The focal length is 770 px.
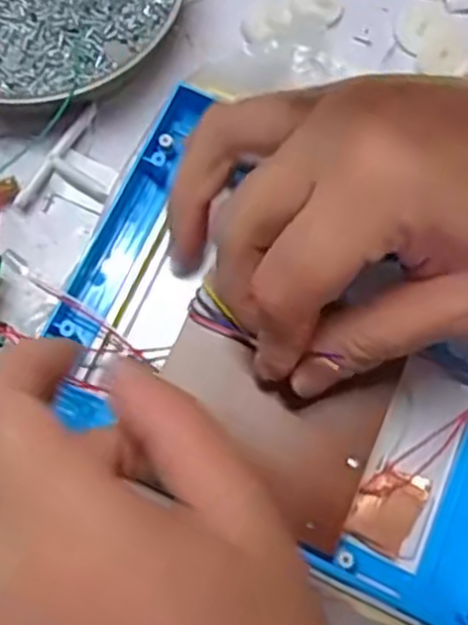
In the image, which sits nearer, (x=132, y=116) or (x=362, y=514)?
(x=362, y=514)

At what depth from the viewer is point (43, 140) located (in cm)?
31.3

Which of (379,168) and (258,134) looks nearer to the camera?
(379,168)

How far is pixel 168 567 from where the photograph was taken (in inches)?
6.91

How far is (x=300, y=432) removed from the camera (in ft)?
0.838

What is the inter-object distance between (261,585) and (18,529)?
58mm

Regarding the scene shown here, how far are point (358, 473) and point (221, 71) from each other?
0.551 feet

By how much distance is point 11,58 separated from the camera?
318mm

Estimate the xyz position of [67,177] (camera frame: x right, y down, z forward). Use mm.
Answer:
(-68, -55, 307)

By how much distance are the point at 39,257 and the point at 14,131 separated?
2.24 inches

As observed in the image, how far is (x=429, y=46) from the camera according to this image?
33.2cm

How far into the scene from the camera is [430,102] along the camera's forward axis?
0.655ft

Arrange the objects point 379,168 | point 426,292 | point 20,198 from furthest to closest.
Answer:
1. point 20,198
2. point 426,292
3. point 379,168

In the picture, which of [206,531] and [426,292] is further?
[426,292]

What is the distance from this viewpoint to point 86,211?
307 millimetres

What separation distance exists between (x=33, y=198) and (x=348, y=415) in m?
0.152

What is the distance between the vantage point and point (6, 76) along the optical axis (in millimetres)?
315

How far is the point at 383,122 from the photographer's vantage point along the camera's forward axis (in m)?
0.193

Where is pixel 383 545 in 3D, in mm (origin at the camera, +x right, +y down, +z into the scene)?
(47, 74, 257)

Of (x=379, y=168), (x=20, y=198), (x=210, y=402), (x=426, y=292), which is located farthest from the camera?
(x=20, y=198)

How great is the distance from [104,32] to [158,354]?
0.513 feet

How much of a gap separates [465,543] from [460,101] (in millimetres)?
142

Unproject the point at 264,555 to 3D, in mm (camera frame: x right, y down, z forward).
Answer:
(7, 58, 192)
